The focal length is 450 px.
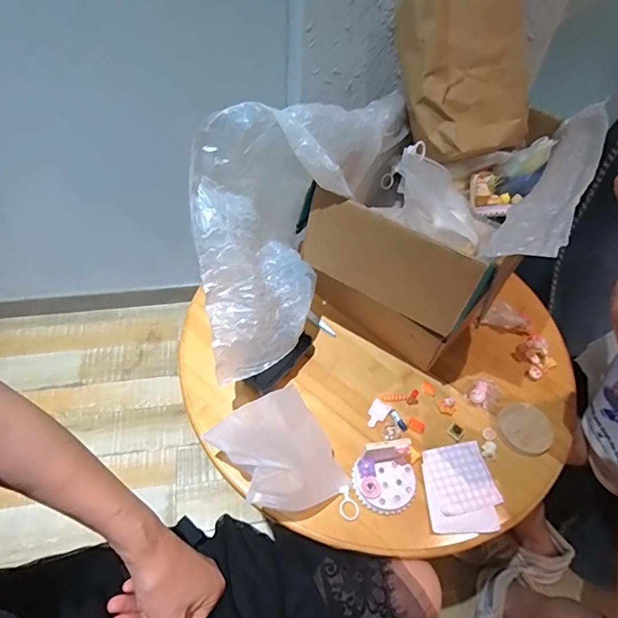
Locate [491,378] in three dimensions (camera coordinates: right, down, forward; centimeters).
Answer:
(26.0, 9.8, 63.6)

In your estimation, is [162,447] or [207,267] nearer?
[207,267]

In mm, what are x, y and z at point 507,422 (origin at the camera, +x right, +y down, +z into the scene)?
(261, 149, 590)

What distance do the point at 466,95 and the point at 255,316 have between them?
40.1 cm

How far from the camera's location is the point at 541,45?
2.437 ft

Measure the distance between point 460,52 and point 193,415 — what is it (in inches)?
23.10

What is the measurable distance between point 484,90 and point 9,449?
659 millimetres

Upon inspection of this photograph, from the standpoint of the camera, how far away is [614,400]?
71.6 centimetres

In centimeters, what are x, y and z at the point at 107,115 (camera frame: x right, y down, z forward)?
(-29.7, -28.5, 65.9)

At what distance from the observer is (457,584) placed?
0.918m

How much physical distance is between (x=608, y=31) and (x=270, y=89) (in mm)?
722

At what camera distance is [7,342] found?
1198 mm

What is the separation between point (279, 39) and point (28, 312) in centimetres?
98.4

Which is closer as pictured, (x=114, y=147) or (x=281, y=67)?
(x=114, y=147)

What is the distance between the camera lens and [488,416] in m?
0.598

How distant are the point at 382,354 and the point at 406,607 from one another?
31.3 centimetres

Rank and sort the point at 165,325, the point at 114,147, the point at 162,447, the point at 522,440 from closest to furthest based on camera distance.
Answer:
the point at 522,440 < the point at 114,147 < the point at 162,447 < the point at 165,325

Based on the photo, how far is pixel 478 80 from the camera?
593mm

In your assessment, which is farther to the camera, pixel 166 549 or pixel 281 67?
pixel 281 67

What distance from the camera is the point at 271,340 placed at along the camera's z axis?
559mm

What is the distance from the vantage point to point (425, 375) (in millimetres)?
641

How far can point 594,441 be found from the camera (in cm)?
74.6

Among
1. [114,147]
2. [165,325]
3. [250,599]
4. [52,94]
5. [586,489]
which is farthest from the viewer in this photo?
[165,325]
